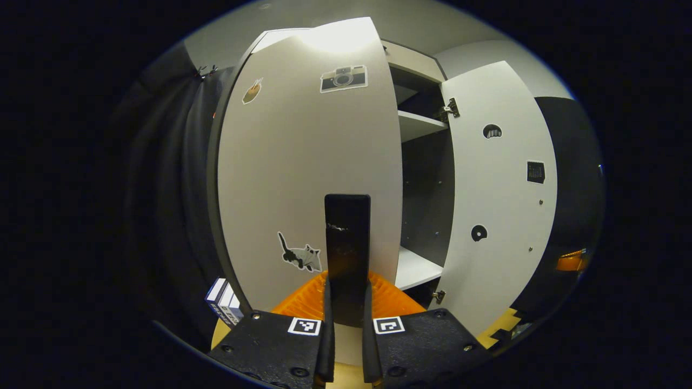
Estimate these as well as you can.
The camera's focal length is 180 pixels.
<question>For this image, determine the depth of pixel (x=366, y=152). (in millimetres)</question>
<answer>139 mm.</answer>
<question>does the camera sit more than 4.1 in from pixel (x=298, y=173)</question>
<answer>Yes.</answer>
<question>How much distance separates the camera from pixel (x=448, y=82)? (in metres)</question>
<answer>0.301 m.</answer>
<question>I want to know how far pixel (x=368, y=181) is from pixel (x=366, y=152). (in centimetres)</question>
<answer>2.8 cm.</answer>
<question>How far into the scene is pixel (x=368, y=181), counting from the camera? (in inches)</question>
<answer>5.6 in.</answer>
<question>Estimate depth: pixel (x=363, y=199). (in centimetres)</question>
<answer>10.4 cm.</answer>
